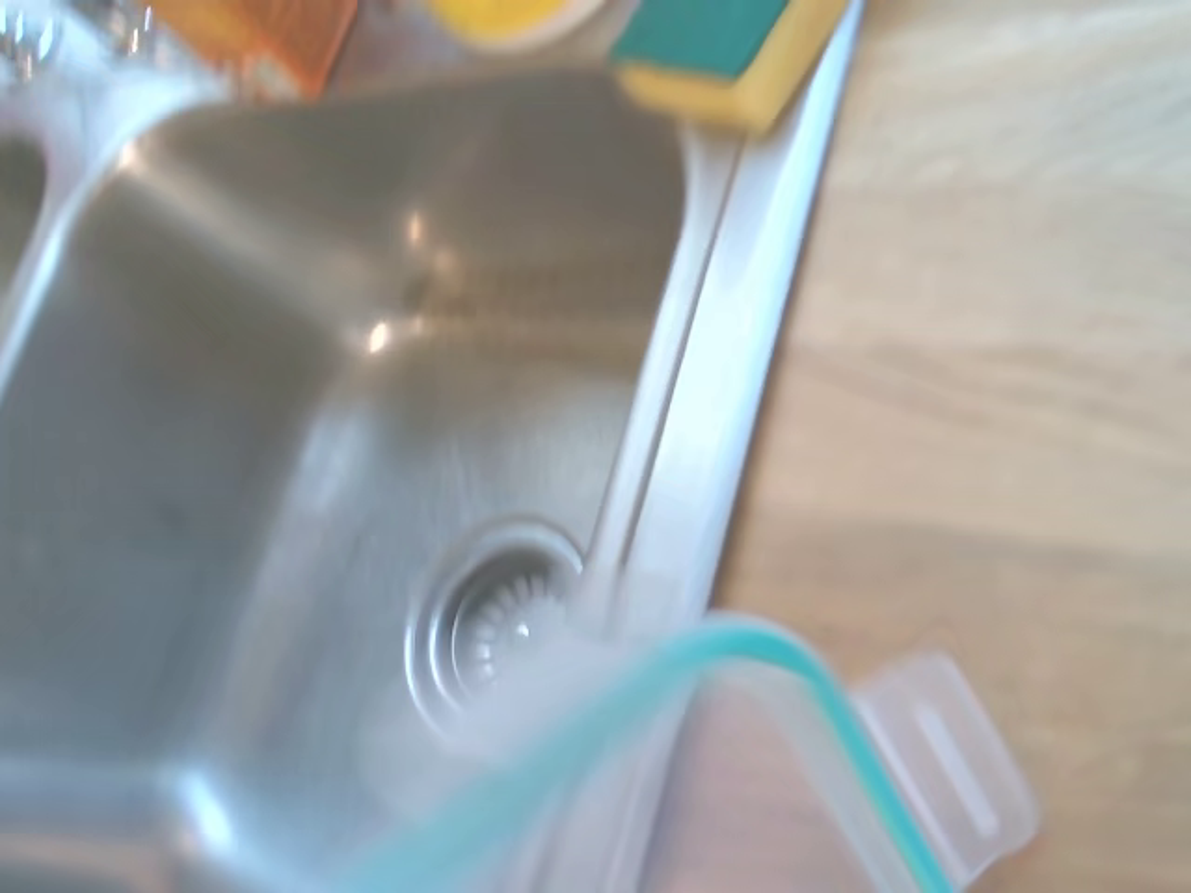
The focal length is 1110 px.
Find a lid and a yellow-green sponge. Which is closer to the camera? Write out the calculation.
Lid: at (700, 761), depth ≈ 29.3 cm
Yellow-green sponge: at (704, 60), depth ≈ 33.6 cm
Depths: 29.3 < 33.6
Closer: lid
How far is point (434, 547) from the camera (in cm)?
55.3
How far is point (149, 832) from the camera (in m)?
0.539
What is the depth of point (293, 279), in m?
0.596
